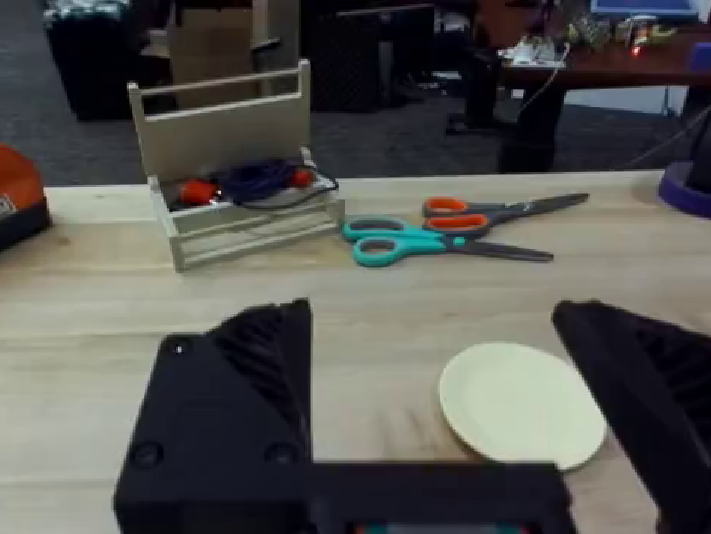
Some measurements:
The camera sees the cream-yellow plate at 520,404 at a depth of 1.3 ft.
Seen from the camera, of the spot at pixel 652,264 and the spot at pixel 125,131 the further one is the spot at pixel 125,131.
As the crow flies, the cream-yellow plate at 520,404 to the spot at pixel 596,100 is 10.5 ft.
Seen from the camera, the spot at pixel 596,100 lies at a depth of 10.4 ft.
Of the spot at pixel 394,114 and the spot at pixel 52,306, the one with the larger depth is the spot at pixel 394,114.
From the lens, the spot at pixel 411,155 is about 8.7 ft away.
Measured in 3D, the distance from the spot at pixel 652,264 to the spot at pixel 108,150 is 9.0 ft.
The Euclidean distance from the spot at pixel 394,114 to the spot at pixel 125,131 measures 4.9 ft.
